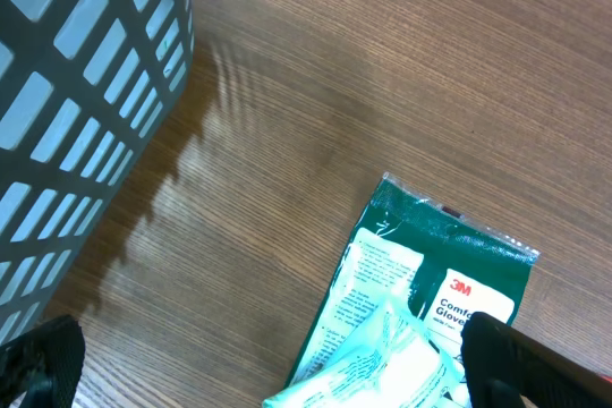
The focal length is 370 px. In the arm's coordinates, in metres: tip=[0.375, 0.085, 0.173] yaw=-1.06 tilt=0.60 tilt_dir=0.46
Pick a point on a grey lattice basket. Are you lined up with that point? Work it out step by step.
Grey lattice basket: at (49, 78)
Spot straight below the gripper: (265, 283)
Offset right in the image ≈ -0.074 m
Offset up in the image ≈ 0.077 m
Image right, in the arm's axes = (cos(yaw), sin(yaw)) = (cos(-1.06), sin(-1.06)) = (0.489, -0.872)
Image up, in the arm's axes = (-sin(yaw), cos(yaw)) = (0.872, 0.489)
Move = offset right · image right + offset up · image up = -0.074 · (0.489, -0.872) + 0.077 · (0.872, 0.489) = (0.031, 0.102) m
Goal = tip + move = (0.375, 0.085) + (0.031, 0.102) = (0.406, 0.187) m
Length of the move = √(0.031² + 0.102²) = 0.107 m
Lined up (within 0.02 m)? 0.107 ≥ 0.02, so no
